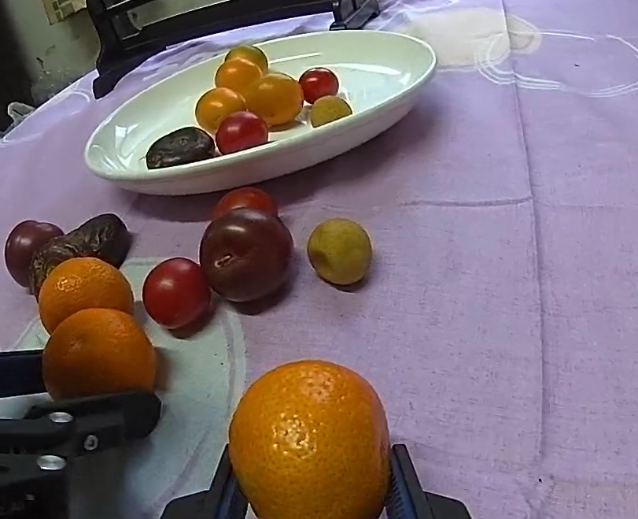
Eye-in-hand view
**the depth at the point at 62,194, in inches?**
That's 14.1 in.

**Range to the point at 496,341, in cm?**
Roughly 16.2 cm.

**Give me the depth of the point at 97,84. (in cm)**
The depth is 58.9 cm.

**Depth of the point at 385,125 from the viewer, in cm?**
I'd say 26.1 cm.

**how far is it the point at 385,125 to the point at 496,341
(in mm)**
Estimated: 145 mm.

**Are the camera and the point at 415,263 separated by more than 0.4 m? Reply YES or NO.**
NO.

